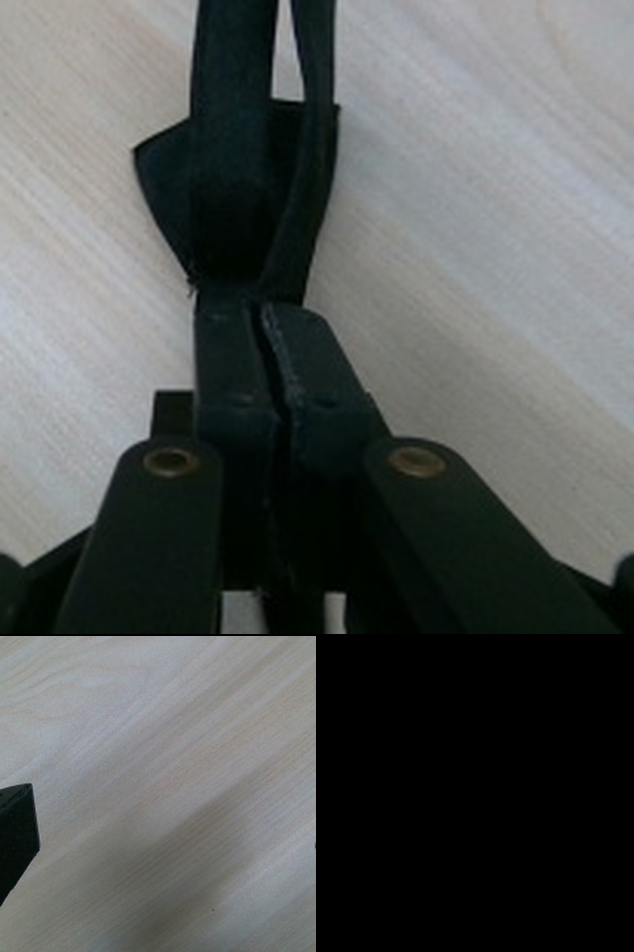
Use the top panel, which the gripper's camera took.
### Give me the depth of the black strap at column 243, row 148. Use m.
Estimated at 0.108 meters.

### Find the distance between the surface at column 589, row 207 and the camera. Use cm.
About 15.3 centimeters.

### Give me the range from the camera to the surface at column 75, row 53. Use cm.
It's 15.9 centimeters away.

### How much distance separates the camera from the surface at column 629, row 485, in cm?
Depth: 14.8 centimeters.

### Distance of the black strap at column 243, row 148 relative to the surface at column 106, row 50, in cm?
My estimate is 7.6 centimeters.

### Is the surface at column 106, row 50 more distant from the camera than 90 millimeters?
yes

